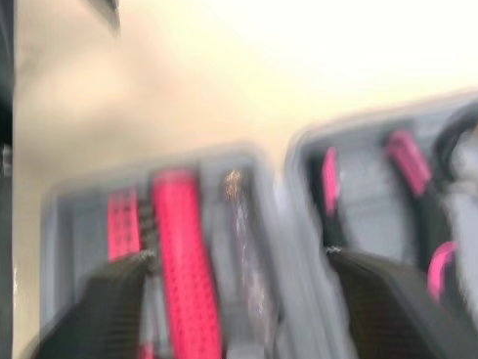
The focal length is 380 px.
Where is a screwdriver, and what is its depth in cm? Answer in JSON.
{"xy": [189, 291], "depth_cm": 17.1}
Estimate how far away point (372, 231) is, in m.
0.175
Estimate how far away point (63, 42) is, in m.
0.272
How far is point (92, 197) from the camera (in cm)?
20.4
